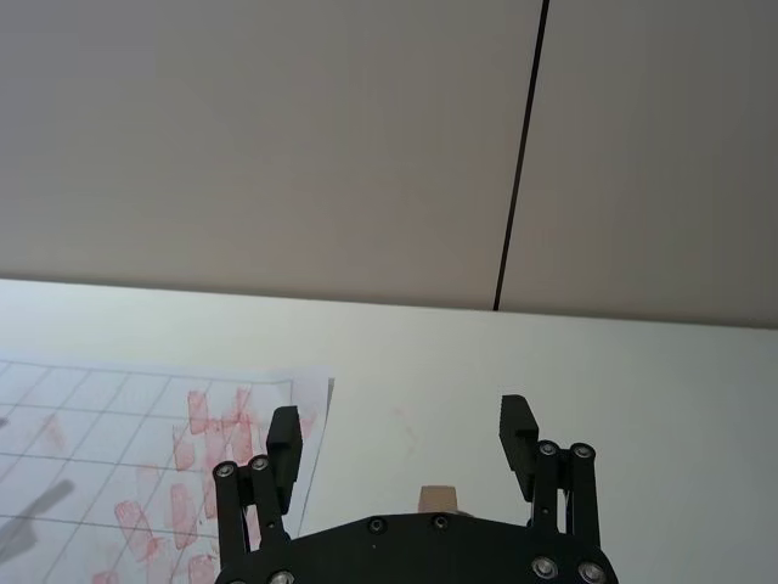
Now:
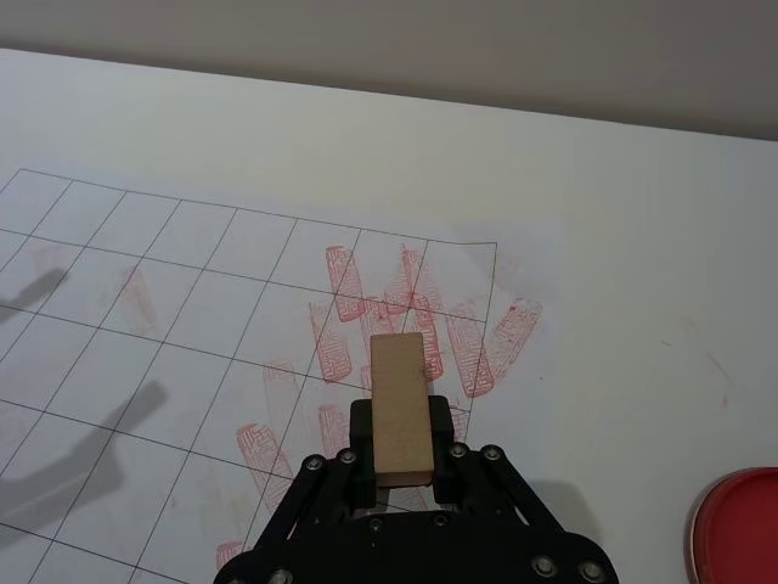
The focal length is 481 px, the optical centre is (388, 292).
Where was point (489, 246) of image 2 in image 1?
[288, 383]
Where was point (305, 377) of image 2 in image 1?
[164, 469]
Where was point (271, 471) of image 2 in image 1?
[135, 527]
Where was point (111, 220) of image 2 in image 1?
[37, 386]
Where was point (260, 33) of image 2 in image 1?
[155, 265]
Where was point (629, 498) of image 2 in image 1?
hidden
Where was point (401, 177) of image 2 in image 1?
[239, 348]
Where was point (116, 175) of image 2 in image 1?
[44, 357]
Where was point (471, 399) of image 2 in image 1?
hidden
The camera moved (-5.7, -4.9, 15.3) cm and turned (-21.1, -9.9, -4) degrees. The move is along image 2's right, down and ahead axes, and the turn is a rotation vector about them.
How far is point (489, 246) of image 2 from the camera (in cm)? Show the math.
Match in image 1: (288, 383)
Lens distortion: small
Without the rotation = (288, 383) rotated by (21.1, 9.9, 4) degrees = (374, 199)
Shift in x = 374 − 489 = -115 px
Pixels from centre = 374 − 388 = -14 px
Depth = (focal length × move right − pixels from centre × move ahead) / shift = (481 × (-5.7) − (-14) × 15.3) / (-115) = (-2741.7 − (-214.2)) / (-115) = -2527.5 / (-115) = 22.0 cm
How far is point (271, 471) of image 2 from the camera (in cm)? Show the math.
Match in image 1: (135, 527)
Lens distortion: small
Without the rotation = (135, 527) rotated by (21.1, 9.9, 4) degrees = (243, 313)
Shift in y = 313 − 471 = -158 px
Pixels from centre = 313 − 292 = 21 px
Depth = (focal length × move down − pixels from centre × move ahead) / shift = (481 × (-4.9) − 21 × 15.3) / (-158) = (-2356.9 − 321.3) / (-158) = -2678.2 / (-158) = 17.0 cm
